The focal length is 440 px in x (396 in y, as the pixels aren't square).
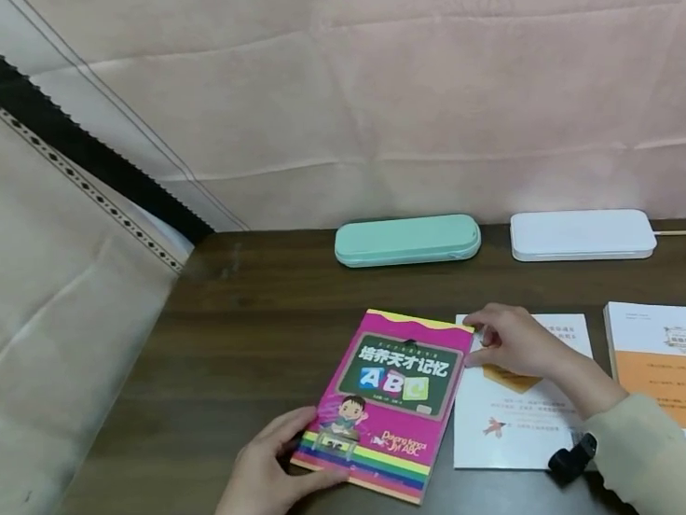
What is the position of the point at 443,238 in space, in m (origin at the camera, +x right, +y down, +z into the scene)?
(0.144, -0.031, 0.625)

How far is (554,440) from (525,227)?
33.6 centimetres

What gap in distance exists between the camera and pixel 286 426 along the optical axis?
499 mm

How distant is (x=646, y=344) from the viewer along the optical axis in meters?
0.47

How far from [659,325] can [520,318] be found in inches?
7.63

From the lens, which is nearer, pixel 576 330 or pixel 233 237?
pixel 576 330

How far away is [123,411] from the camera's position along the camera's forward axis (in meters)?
0.63

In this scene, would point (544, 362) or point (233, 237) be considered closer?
point (544, 362)

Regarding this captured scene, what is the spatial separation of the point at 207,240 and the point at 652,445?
2.379 feet

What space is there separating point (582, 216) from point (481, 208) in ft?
0.51

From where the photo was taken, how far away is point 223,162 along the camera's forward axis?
0.64m

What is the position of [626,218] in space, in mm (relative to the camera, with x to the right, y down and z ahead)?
(417, -66, 587)

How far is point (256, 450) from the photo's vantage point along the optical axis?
0.47 m

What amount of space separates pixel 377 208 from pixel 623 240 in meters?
0.37

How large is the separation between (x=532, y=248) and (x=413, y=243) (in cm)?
17.6

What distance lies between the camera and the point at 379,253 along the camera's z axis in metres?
0.65

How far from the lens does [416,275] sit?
2.148 ft

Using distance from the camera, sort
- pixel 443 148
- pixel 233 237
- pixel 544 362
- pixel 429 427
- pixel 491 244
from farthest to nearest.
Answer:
1. pixel 233 237
2. pixel 491 244
3. pixel 443 148
4. pixel 429 427
5. pixel 544 362

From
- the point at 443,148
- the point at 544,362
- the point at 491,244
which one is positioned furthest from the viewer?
the point at 491,244

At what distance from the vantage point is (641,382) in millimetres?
449

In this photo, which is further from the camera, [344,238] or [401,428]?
[344,238]

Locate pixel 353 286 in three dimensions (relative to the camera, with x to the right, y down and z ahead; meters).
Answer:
(0.017, 0.048, 0.671)

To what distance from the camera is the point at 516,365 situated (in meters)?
0.45
